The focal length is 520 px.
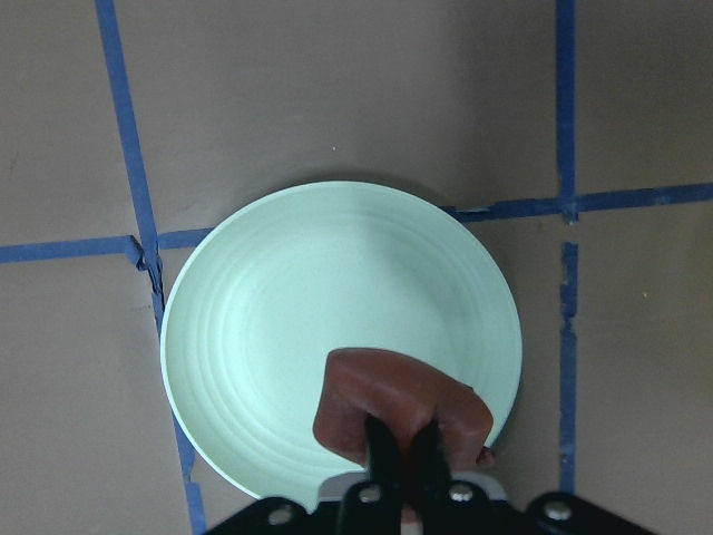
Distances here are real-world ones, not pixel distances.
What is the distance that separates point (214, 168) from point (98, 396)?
16.1 centimetres

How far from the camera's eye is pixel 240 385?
310 mm

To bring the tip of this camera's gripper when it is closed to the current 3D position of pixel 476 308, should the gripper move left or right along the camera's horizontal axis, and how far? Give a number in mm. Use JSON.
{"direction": "right", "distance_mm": 53}

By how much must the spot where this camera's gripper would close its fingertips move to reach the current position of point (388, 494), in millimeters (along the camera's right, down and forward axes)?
(-6, -7, -44)

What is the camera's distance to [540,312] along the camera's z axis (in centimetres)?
30.5

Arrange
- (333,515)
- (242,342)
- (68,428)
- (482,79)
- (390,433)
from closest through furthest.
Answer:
(333,515) → (390,433) → (482,79) → (242,342) → (68,428)

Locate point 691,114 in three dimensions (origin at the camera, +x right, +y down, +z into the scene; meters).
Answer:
(0.180, -0.084, 0.279)

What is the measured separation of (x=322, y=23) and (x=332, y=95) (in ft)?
0.12

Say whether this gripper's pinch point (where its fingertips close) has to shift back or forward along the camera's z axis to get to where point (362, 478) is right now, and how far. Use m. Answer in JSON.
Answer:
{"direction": "back", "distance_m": 0.032}

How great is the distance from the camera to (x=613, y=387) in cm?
31.4

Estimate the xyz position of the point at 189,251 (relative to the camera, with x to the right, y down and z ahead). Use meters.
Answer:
(-0.099, -0.011, 0.301)

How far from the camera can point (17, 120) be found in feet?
0.94

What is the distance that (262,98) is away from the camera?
0.926ft

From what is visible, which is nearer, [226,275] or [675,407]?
[226,275]

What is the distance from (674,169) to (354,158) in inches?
6.98

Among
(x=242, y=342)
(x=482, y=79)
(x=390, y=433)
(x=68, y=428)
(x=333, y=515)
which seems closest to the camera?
(x=333, y=515)

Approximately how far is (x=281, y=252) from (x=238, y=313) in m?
0.04

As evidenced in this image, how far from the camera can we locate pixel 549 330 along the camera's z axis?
0.31 meters

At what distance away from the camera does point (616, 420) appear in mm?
318

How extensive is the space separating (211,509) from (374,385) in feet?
0.80

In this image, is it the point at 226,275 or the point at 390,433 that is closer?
the point at 390,433

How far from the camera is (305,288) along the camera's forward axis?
0.30 meters

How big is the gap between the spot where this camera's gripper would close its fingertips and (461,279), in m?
0.14

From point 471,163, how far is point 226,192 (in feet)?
0.46

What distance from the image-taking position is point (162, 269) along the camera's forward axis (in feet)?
1.00

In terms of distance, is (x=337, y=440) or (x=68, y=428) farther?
(x=68, y=428)

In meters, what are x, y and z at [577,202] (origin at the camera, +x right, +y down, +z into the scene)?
(0.123, -0.038, 0.290)
